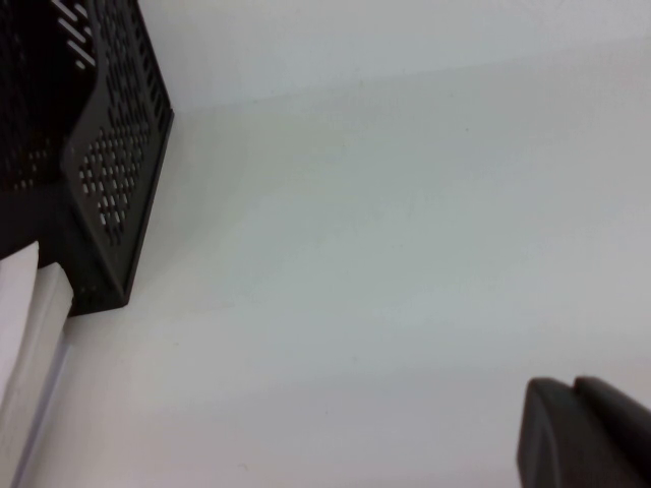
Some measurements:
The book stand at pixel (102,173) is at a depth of 38.3 centimeters.
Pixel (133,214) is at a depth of 42.9 centimeters.
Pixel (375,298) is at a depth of 36.6 centimeters.
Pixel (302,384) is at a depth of 32.5 centimeters.
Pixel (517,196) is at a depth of 42.4 centimeters.
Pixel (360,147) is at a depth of 49.7 centimeters.
